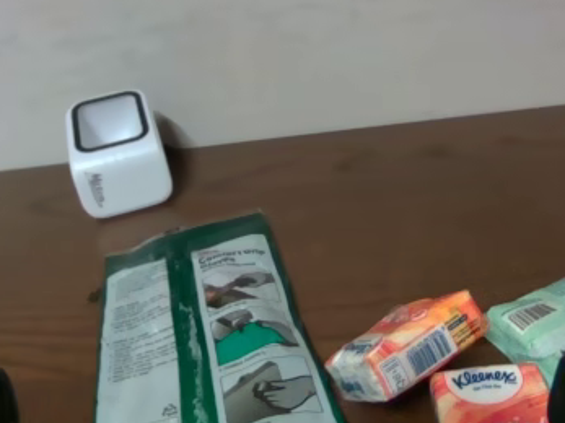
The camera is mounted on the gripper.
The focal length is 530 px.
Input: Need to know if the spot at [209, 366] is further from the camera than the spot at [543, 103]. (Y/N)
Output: N
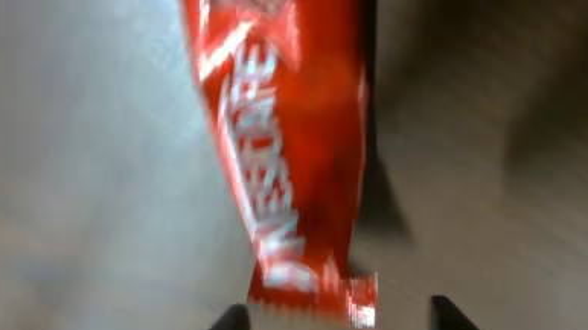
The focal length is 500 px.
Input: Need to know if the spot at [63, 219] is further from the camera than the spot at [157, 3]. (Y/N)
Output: Y
